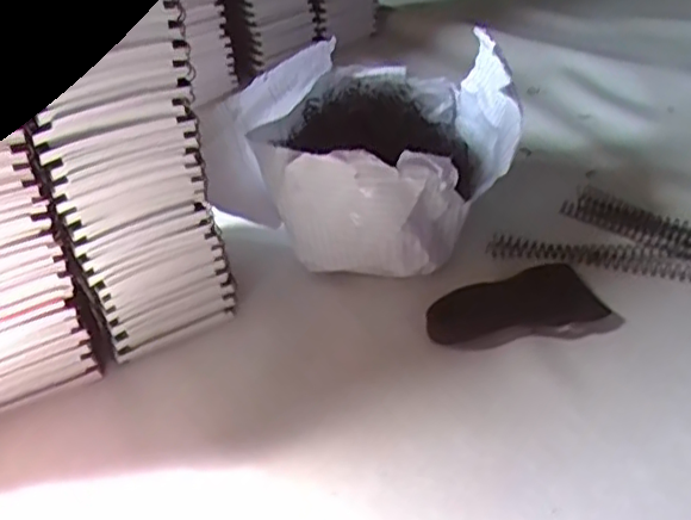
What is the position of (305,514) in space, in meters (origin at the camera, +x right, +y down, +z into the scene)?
(-0.022, 0.141, 0.402)

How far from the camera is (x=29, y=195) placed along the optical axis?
1.366ft

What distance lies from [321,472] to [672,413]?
8.17 inches

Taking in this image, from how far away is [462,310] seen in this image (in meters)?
0.494

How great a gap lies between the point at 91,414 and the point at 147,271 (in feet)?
0.334

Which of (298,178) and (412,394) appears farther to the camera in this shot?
(298,178)

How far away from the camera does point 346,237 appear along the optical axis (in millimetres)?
535

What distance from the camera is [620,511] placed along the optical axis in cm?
38.8

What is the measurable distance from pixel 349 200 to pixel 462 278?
10.6 cm

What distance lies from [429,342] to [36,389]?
267 millimetres

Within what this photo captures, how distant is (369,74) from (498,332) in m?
0.273

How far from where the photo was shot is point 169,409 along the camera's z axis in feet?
1.595

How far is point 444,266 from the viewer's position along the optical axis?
1.821ft

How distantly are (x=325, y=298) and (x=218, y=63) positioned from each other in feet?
1.261

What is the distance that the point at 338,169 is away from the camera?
503 mm

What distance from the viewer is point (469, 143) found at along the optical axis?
2.063ft

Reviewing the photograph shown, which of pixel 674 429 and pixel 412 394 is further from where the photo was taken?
pixel 412 394

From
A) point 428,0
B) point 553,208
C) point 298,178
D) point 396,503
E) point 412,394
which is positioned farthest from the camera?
point 428,0

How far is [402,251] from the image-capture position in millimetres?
532

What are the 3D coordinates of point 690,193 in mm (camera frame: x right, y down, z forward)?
(295, -57, 621)

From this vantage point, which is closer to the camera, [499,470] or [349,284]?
[499,470]

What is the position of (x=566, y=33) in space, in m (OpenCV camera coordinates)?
(0.272, -0.278, 0.895)

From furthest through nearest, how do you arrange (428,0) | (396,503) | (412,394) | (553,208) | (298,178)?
1. (428,0)
2. (553,208)
3. (298,178)
4. (412,394)
5. (396,503)
